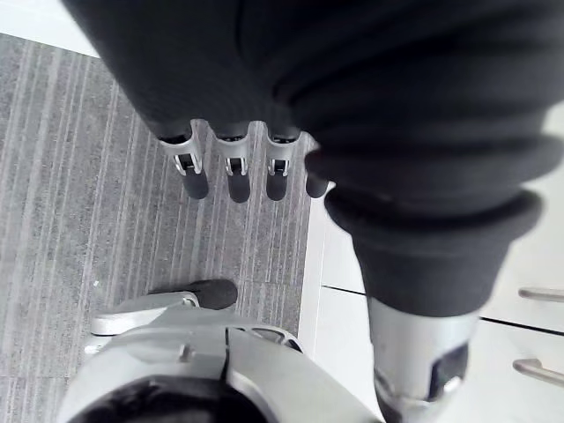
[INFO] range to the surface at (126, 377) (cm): 8
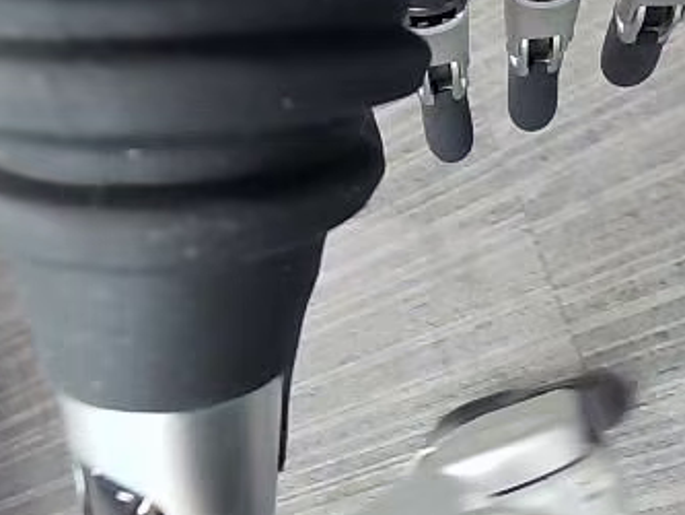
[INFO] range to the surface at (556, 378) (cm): 58
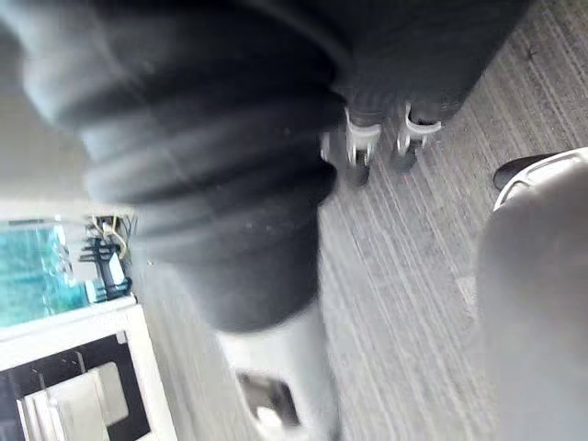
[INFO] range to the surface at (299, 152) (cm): 6
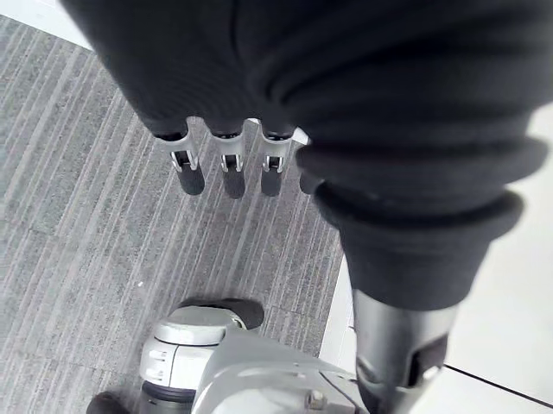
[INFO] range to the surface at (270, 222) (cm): 59
